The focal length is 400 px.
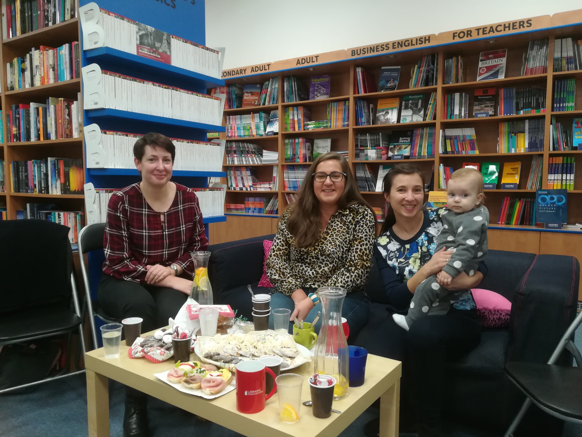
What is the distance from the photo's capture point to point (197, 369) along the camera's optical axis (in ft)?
3.72

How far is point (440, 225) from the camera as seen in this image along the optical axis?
6.23 feet

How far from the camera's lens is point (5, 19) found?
2912mm

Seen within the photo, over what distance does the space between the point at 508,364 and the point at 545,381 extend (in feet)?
0.42

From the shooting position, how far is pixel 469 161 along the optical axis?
3932 mm

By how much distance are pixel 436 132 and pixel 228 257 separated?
2.48 meters

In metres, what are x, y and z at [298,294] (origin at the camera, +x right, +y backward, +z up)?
(0.04, -1.98, -0.37)

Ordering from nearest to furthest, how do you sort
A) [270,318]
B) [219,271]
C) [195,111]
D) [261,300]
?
[261,300], [270,318], [219,271], [195,111]

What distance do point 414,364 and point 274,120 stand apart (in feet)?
12.1

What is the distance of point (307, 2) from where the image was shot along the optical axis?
487 cm

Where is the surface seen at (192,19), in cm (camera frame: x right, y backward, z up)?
(-71, -291, 143)

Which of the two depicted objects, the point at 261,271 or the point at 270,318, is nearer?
the point at 270,318

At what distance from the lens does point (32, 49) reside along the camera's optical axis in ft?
9.16

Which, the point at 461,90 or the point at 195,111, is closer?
the point at 195,111

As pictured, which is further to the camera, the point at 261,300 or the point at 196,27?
the point at 196,27

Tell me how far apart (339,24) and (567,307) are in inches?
162

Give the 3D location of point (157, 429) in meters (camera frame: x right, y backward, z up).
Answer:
(-0.56, -1.70, -0.89)

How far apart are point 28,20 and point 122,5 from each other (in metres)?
0.87

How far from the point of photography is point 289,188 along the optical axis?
4766mm

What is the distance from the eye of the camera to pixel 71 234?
284 centimetres

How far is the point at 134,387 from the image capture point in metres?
1.20

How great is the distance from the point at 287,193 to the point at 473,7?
8.78 feet

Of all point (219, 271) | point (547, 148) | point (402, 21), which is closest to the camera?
point (219, 271)
